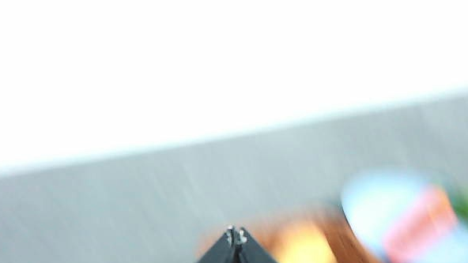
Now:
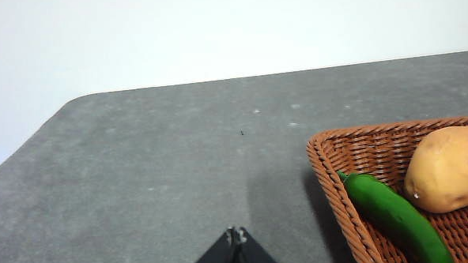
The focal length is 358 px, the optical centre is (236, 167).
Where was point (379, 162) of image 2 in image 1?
hidden
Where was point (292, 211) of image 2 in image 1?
out of view
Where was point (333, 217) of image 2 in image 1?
out of view
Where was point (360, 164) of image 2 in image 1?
hidden
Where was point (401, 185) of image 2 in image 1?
hidden
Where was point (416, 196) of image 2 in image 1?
out of view
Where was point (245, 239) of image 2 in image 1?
on the gripper
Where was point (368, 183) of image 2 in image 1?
out of view
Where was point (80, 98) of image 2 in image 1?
out of view
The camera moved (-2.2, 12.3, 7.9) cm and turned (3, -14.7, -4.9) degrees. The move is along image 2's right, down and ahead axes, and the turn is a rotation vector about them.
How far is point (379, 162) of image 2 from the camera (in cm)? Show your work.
Match in image 1: hidden, so can't triangulate
Depth by eye ≈ 35.8 cm
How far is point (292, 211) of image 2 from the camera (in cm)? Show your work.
Match in image 1: out of view, so can't triangulate
Depth by eye ≈ 35.2 cm
